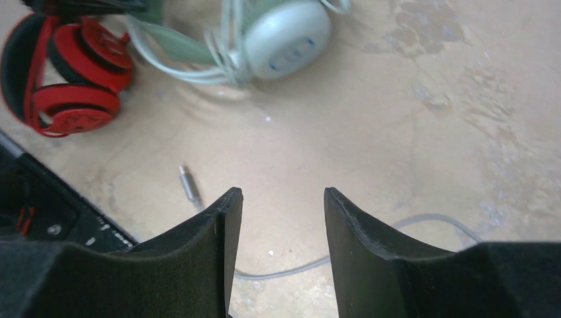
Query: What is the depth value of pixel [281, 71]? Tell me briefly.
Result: Depth: 320 millimeters.
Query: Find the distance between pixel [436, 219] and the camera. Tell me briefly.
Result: It's about 328 millimeters away.
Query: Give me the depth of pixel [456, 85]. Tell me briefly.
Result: 328 millimeters from the camera.
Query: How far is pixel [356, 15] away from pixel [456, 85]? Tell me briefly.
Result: Just about 144 millimeters.
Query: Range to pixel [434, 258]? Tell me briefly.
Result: Approximately 40 millimeters.
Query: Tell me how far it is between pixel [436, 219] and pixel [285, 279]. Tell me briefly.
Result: ~192 millimeters
